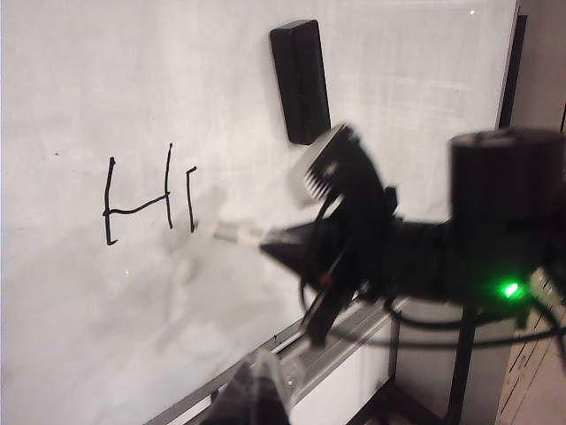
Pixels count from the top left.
(1) Should you shift left or right to be lined up with the whiteboard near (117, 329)? Tell me briefly.
Solution: Left, that's it.
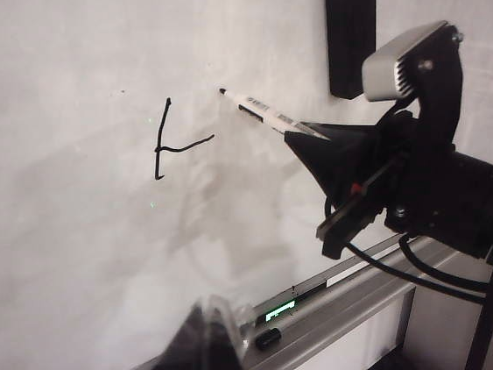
(2) Should you shift left or right to be lined up with the whiteboard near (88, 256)? Tell me briefly.
Solution: Left, that's it.
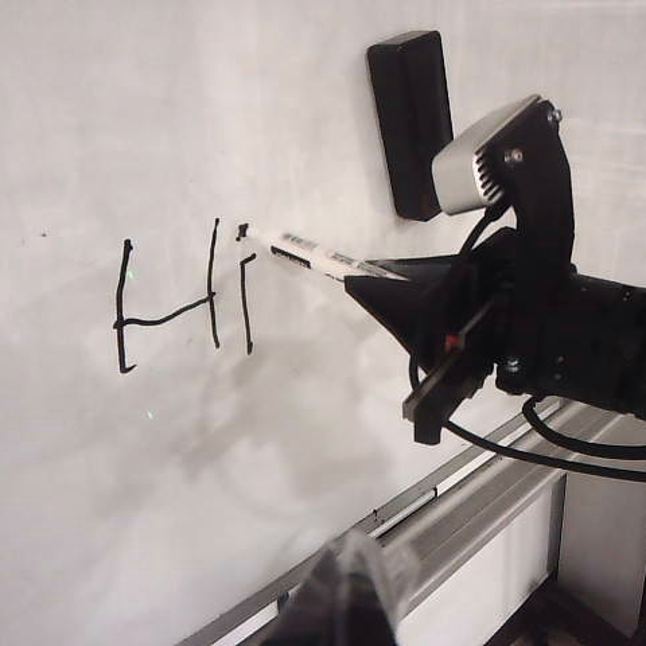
(3) Should you shift left or right to be lined up with the marker? Tell me briefly.
Solution: Left, that's it.
